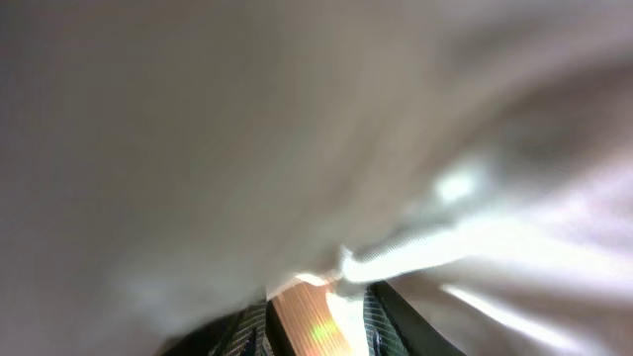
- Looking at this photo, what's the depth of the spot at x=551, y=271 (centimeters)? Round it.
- 11 centimeters
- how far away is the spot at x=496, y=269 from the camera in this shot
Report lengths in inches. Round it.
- 5 inches
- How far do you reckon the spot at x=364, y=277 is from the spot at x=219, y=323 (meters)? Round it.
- 0.07 meters
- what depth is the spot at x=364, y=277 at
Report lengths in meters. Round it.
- 0.13 meters
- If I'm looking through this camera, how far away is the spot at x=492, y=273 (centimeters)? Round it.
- 12 centimeters
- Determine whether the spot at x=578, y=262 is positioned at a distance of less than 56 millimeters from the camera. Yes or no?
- no
